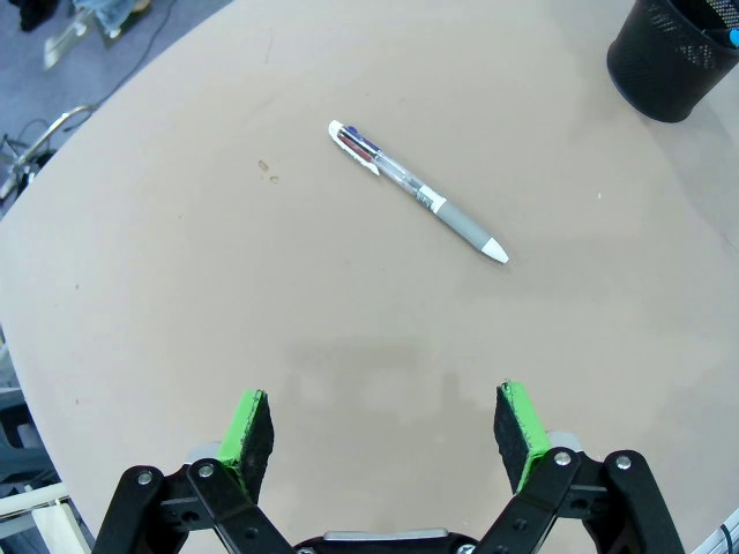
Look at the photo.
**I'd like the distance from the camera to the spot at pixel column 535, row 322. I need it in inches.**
about 9.2 in

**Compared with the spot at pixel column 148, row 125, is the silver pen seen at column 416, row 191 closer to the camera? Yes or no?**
yes

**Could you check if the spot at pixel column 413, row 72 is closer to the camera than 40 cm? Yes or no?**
yes

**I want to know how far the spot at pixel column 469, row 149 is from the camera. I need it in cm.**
about 25.1 cm

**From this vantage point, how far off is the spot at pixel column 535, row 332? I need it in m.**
about 0.234 m

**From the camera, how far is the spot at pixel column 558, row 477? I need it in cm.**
about 8.7 cm

